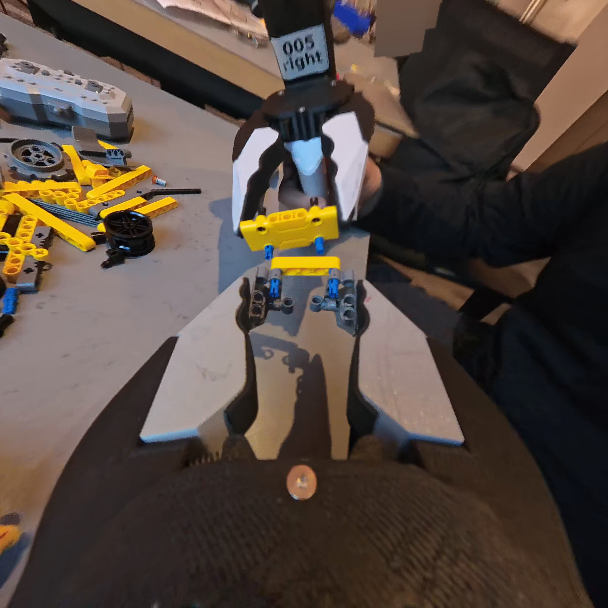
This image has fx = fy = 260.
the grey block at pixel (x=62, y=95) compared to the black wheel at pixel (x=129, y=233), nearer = The black wheel.
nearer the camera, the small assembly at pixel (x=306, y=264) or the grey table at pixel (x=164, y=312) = The small assembly.
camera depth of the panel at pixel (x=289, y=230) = 15.0 centimetres.
